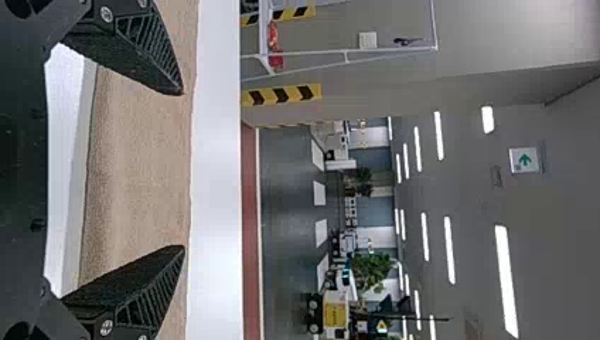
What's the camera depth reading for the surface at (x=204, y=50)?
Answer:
Roughly 0.52 metres
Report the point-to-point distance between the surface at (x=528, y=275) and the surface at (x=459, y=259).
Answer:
Roughly 2.45 metres
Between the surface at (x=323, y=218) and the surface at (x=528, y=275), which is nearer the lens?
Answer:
The surface at (x=528, y=275)
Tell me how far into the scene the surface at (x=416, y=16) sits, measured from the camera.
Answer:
Roughly 2.15 metres
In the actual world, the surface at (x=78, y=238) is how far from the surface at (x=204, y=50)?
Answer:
Roughly 0.36 metres
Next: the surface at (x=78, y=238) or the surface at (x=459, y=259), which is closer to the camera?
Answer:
The surface at (x=78, y=238)
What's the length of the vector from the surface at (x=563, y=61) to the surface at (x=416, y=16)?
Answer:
Roughly 0.96 metres
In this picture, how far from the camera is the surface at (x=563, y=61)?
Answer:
Roughly 1.92 metres
